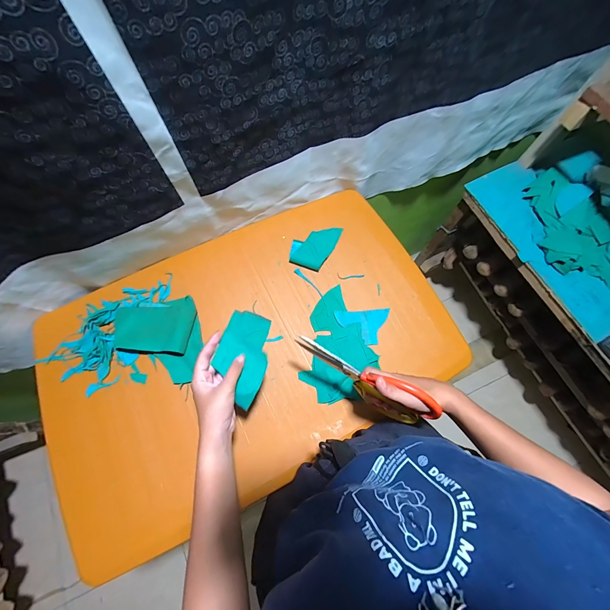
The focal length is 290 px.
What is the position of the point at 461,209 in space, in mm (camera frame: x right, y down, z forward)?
(467, -286, 854)

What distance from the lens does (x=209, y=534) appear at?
301mm

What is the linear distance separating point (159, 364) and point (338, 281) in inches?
14.97

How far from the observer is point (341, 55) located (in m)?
0.39

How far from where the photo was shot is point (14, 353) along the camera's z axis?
578 millimetres

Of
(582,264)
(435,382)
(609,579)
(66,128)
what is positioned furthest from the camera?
(582,264)

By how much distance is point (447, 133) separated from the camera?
61.7cm

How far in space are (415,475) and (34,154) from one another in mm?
504

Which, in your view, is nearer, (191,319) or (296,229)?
(191,319)

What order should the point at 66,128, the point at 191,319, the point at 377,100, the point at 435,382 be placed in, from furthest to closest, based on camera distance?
1. the point at 191,319
2. the point at 377,100
3. the point at 435,382
4. the point at 66,128

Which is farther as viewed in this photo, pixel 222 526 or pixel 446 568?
pixel 222 526

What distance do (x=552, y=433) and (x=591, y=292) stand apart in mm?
767

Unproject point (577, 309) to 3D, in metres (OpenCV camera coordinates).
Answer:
(0.657, 0.010, 0.691)

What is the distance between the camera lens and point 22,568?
3.169ft

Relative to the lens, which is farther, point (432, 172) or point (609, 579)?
point (432, 172)

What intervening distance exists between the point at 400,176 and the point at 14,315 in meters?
0.85

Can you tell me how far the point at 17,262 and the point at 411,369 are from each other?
2.241 feet

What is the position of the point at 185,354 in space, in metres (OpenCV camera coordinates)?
(-0.222, 0.093, 0.532)

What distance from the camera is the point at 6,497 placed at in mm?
1027

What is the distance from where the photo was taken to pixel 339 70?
1.341 ft

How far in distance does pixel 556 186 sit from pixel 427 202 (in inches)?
12.47

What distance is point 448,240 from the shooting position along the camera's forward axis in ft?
3.42

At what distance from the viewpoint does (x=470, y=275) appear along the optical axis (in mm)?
1111
